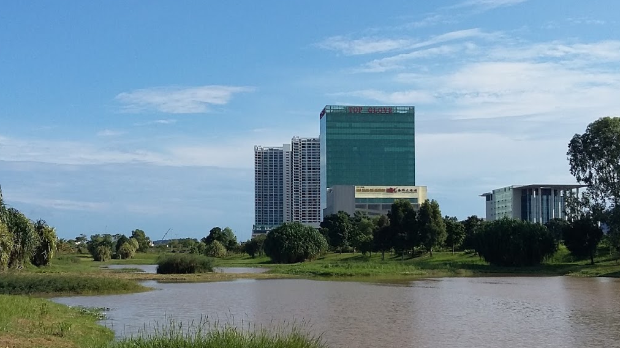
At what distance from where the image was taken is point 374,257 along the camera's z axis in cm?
6999

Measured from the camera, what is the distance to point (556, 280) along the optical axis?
4370 centimetres

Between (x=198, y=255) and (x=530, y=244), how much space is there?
83.6 feet

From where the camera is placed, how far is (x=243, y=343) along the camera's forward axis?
1156 centimetres

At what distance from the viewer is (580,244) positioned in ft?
183

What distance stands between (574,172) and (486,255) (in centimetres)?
1274

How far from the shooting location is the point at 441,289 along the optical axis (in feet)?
116

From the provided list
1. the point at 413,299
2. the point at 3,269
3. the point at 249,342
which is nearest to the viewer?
the point at 249,342

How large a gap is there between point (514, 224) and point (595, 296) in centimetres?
2664

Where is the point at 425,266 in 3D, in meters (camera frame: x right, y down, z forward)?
(9.21, 7.44, 56.37)

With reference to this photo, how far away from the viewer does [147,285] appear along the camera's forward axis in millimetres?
37889

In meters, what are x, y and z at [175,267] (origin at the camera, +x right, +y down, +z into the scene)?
(-9.45, 6.60, 49.82)

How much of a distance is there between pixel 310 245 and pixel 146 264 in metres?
16.0

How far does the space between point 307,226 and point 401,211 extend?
12652 mm

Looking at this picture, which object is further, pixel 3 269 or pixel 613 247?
pixel 613 247

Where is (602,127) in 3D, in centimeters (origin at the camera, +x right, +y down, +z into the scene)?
(2463, -389, 6003)

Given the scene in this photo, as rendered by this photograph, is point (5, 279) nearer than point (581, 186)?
Yes

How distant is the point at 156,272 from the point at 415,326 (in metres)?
35.6

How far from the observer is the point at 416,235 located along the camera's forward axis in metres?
63.7

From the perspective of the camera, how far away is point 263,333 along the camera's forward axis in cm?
1333

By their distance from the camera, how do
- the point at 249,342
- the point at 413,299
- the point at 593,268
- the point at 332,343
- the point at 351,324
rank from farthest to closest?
1. the point at 593,268
2. the point at 413,299
3. the point at 351,324
4. the point at 332,343
5. the point at 249,342

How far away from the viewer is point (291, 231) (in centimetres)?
6931
